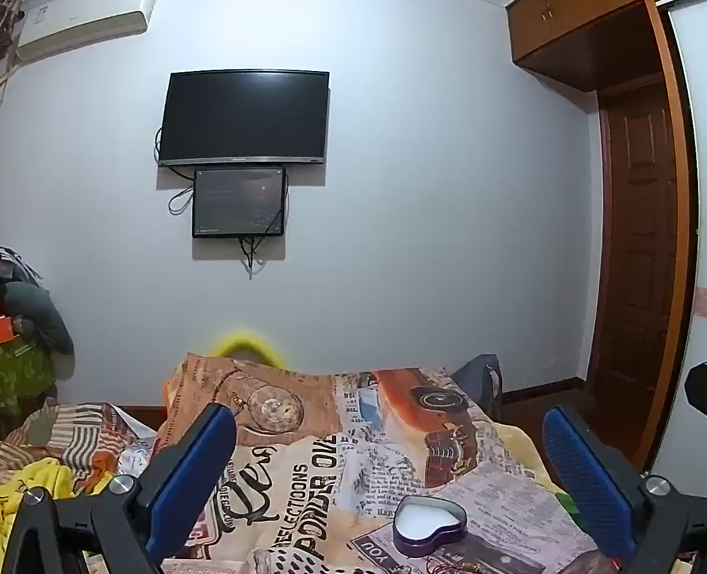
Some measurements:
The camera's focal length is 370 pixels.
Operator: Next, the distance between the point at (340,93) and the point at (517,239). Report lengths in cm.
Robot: 120.1cm
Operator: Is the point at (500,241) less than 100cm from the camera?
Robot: No
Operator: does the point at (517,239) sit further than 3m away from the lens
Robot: No
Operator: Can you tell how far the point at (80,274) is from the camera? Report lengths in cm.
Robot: 136.4cm
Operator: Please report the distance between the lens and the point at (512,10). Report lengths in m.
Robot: 1.615m
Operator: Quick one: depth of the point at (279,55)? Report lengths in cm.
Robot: 145.9cm
